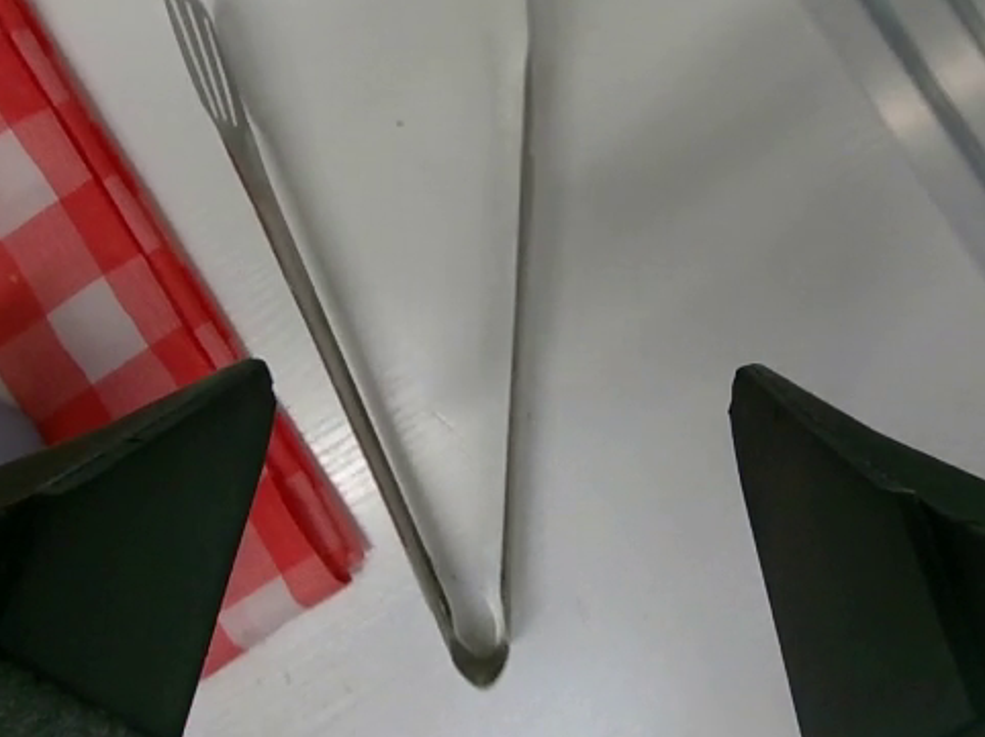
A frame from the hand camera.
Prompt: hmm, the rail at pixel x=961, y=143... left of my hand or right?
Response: Right

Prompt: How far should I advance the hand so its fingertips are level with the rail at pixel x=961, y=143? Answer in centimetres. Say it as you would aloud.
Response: Sixteen centimetres

